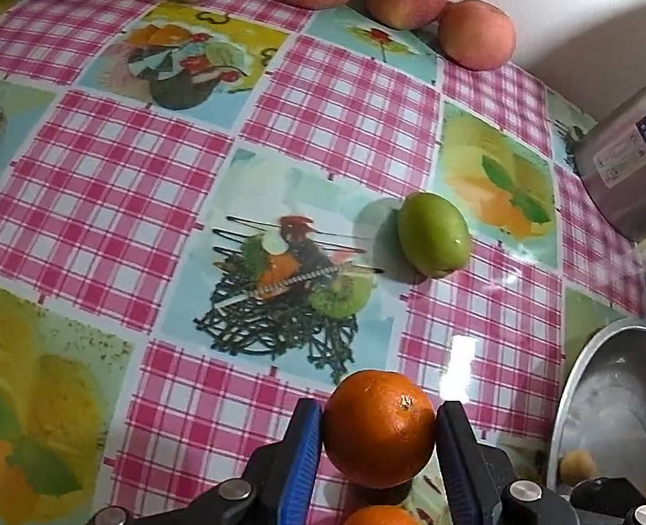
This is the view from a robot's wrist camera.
Prompt: depth of the spot at pixel (269, 408)
In centimeters, please. Round it.
Response: Approximately 19 centimetres

Prompt: At which pixel can you see a checked tablecloth, and how far away, in centimeters?
Response: (107, 201), 20 centimetres

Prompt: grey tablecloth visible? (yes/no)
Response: No

Prompt: Locate an orange with one point.
Response: (379, 438)

